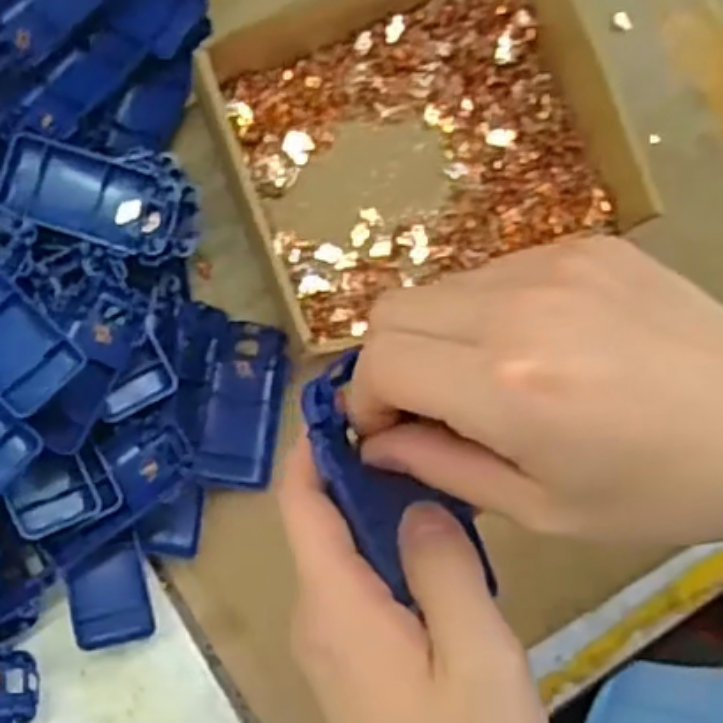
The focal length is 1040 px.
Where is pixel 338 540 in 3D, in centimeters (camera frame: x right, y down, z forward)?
(-0.7, 5.3, 30.5)

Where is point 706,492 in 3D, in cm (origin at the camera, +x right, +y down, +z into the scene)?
(9.0, 3.5, 27.9)

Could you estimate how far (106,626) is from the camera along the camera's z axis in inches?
21.92

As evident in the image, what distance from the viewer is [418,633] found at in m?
0.30

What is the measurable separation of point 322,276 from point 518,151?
13.7 cm

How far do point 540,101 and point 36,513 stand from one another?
0.37 metres

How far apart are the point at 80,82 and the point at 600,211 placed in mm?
305

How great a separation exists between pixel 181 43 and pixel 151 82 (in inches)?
1.09

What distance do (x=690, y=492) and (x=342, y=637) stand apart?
0.10m

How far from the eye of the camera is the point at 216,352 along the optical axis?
0.59 m

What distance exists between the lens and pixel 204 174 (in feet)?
2.04

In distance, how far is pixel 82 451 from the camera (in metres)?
0.53

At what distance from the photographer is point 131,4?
1.938ft

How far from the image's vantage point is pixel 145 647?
1.895ft

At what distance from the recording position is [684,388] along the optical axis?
0.873ft

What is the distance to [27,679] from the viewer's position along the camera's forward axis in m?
0.55

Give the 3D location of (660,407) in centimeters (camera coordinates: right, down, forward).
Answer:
(7.4, 1.2, 26.7)
